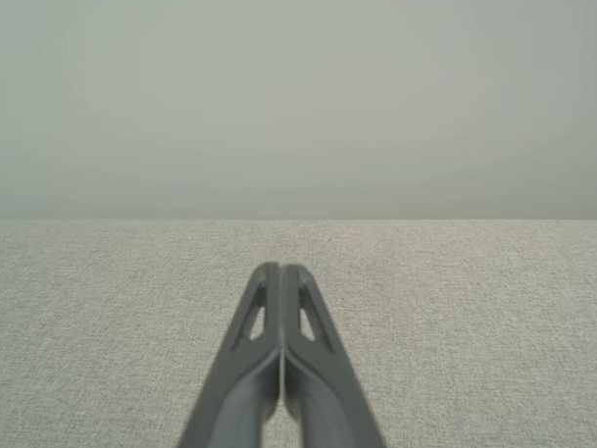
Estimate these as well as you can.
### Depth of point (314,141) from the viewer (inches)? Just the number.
25.3

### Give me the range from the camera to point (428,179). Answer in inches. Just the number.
25.7

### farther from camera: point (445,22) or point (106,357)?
point (445,22)

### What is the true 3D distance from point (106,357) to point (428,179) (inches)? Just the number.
19.0

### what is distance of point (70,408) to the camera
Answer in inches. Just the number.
10.2

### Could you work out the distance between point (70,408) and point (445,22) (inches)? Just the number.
21.0

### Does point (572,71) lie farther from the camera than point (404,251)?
yes

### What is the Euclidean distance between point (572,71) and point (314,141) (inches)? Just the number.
12.1

